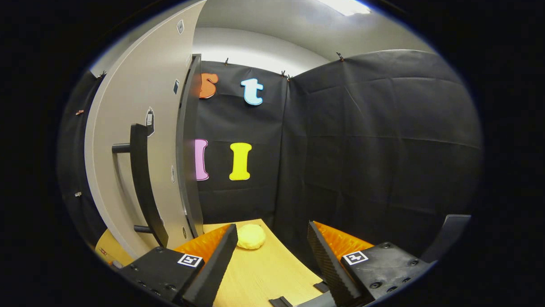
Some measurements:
the spot at pixel <237, 265> z-depth (millimetres): 194
the spot at pixel <250, 126> distance to camera (millimetres): 492
the spot at pixel <290, 233> / the spot at pixel <237, 265> distance (millimetres): 338
the spot at pixel <301, 229> z distance from camera (millimetres): 443
depth difference (the spot at pixel <211, 127> farther than the spot at pixel <257, 237>) (millimetres): 180
lens-to-spot at pixel <263, 265> distance (millimetres): 200
depth at the spot at pixel <290, 233> (millimetres): 483
